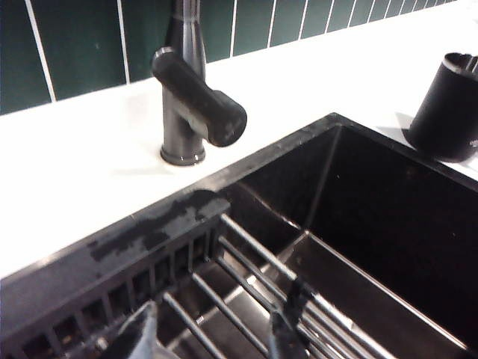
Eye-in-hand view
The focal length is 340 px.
With a tolerance of 1.2 centimetres, is the gripper pointed at the faucet? Answer yes or no.

no

remaining end effector advance to the faucet?

18.7 centimetres

